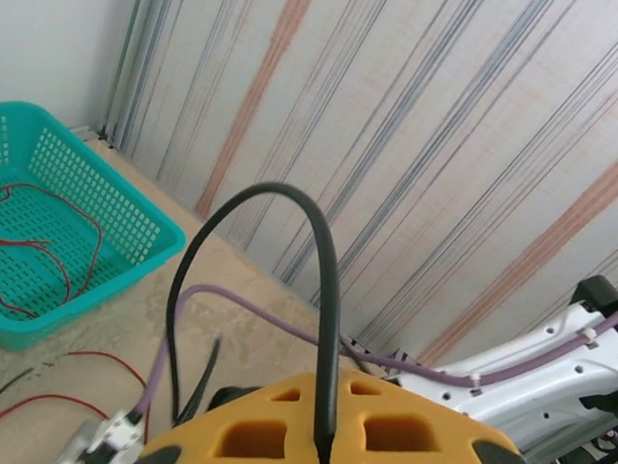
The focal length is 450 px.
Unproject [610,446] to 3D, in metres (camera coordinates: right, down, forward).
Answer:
(0.598, 0.424, 0.876)

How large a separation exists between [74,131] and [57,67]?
125 millimetres

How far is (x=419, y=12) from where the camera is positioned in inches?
24.49

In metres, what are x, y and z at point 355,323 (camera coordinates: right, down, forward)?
(0.090, 0.176, 0.868)

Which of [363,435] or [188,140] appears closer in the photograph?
[363,435]

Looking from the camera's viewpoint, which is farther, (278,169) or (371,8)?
(278,169)

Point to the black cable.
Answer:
(325,297)

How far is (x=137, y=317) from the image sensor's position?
25.01 inches

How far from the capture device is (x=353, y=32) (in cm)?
67.0

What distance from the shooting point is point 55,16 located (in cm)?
73.3

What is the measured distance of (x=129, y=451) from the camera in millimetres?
309

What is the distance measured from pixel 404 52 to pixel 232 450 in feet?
2.195

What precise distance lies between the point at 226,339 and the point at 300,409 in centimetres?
63.2

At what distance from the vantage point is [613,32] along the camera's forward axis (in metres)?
0.541

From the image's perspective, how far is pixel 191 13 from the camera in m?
0.766

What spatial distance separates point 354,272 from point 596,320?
1.636 ft

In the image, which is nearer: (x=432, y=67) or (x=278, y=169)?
(x=432, y=67)

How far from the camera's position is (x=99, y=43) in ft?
2.776
